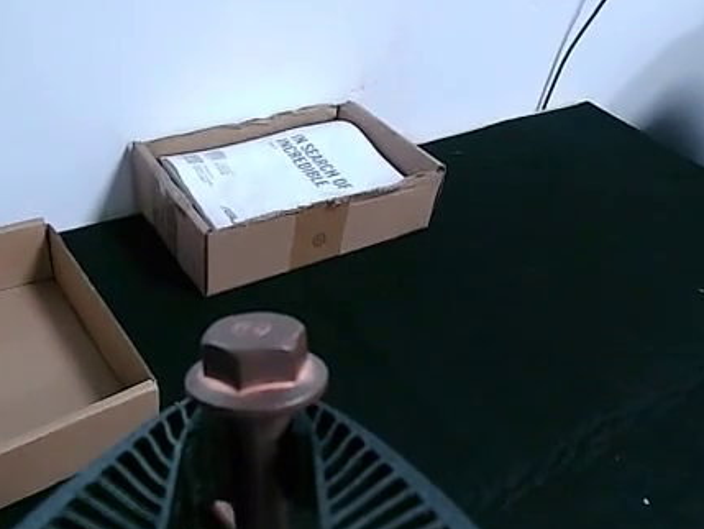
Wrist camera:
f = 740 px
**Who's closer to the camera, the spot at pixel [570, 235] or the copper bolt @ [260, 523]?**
copper bolt @ [260, 523]

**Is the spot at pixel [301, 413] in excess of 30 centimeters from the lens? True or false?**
False

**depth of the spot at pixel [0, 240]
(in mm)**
452

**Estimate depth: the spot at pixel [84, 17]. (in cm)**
46.4

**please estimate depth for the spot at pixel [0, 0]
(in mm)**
428

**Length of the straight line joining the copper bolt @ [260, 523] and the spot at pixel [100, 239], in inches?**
16.7

